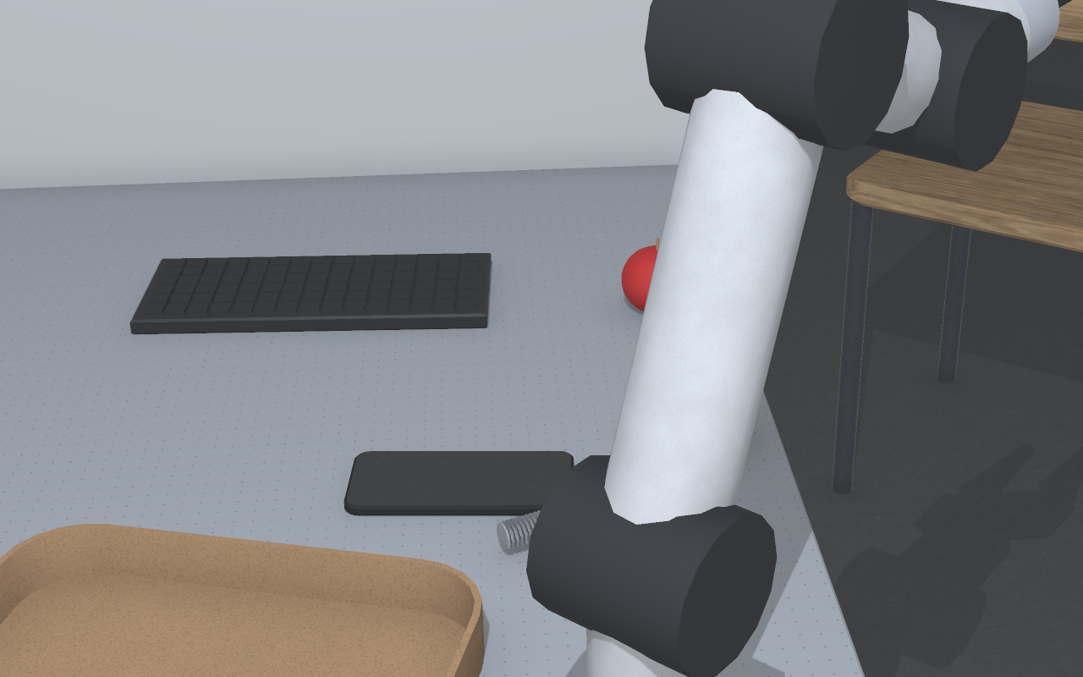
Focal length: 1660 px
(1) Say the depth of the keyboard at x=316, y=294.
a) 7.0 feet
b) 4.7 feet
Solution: b
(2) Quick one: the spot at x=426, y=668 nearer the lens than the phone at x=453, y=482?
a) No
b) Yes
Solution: b
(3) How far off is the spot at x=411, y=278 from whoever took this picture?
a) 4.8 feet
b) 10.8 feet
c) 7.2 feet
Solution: a
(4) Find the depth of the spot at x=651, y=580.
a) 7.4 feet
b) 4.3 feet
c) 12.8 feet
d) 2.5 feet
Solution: d
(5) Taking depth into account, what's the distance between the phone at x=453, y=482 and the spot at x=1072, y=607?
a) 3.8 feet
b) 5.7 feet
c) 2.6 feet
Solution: a
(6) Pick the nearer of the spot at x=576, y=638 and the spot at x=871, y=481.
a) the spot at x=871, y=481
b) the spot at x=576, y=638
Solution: b
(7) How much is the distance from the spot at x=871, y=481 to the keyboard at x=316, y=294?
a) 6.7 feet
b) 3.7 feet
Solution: b
